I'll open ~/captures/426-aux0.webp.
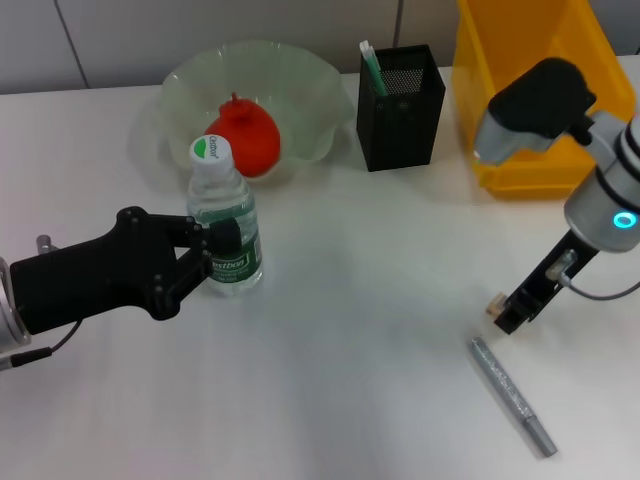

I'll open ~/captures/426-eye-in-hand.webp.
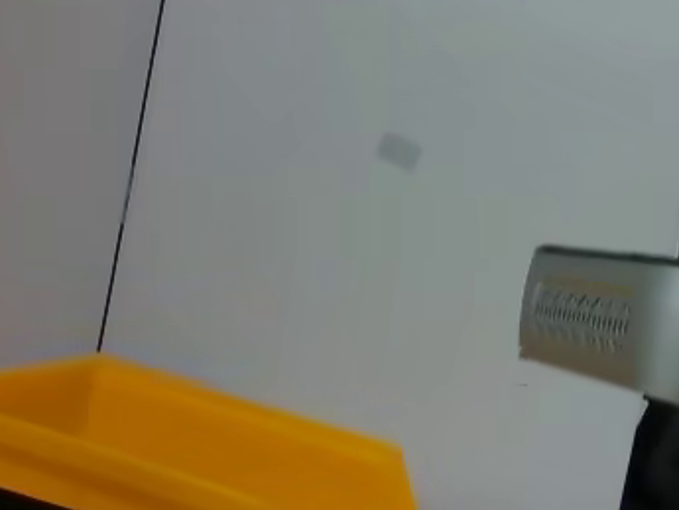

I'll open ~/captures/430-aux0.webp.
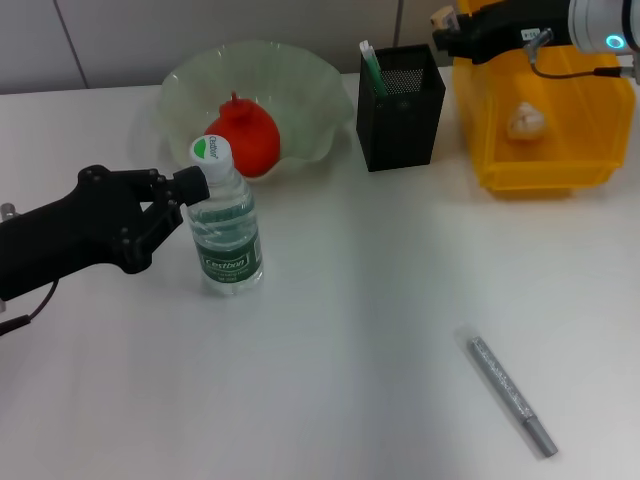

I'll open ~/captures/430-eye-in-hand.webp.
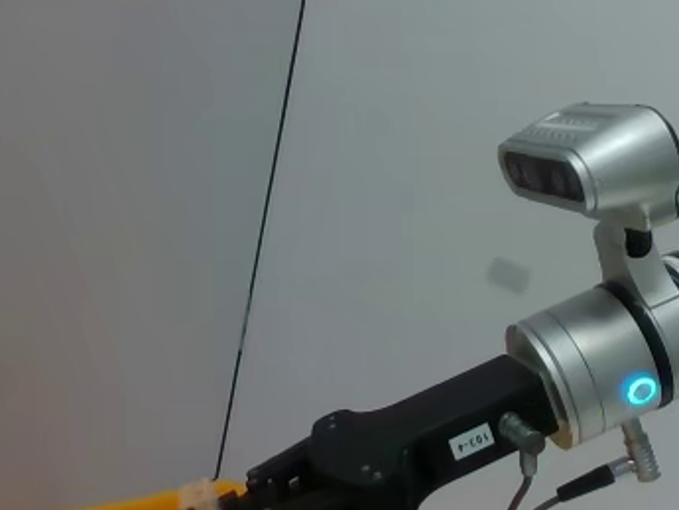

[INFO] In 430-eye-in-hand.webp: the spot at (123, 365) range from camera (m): 0.74
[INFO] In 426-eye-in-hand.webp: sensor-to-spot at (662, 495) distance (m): 2.09
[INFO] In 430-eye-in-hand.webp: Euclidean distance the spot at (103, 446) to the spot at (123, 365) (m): 0.05
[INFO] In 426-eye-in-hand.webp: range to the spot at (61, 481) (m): 0.51
